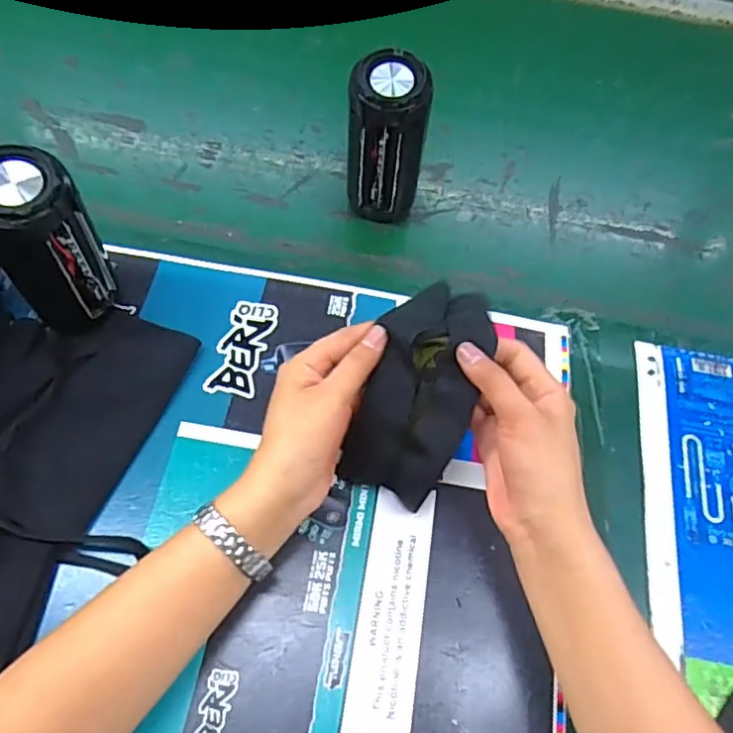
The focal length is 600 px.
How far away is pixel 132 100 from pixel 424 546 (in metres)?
0.51

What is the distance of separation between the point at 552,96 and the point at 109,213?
468 mm

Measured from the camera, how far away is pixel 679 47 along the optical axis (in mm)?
697

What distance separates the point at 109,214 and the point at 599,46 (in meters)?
0.56

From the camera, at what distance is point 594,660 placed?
13.12 inches

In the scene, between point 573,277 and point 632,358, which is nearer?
point 632,358

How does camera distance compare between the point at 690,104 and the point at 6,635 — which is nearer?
the point at 6,635

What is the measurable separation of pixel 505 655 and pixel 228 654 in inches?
7.01

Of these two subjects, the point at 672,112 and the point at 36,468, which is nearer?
the point at 36,468

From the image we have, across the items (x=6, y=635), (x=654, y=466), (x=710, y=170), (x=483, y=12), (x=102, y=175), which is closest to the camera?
(x=6, y=635)

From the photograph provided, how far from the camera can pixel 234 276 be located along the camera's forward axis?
50.6cm

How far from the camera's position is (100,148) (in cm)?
55.9

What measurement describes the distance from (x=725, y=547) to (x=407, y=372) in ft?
0.87

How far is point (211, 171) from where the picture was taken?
22.27 inches

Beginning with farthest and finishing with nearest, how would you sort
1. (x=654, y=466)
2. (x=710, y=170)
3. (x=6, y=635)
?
(x=710, y=170)
(x=654, y=466)
(x=6, y=635)

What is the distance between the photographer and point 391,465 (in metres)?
0.41

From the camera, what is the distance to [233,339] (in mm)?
478

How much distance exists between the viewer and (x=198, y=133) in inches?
23.07

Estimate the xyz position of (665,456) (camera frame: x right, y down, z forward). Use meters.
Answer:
(0.228, 0.068, 0.456)

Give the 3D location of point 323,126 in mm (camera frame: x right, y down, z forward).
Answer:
(-43, -241, 600)

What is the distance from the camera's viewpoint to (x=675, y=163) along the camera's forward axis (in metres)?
0.62

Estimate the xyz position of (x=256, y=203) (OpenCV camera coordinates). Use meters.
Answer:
(-0.103, -0.152, 0.556)

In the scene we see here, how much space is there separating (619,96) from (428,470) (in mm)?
498
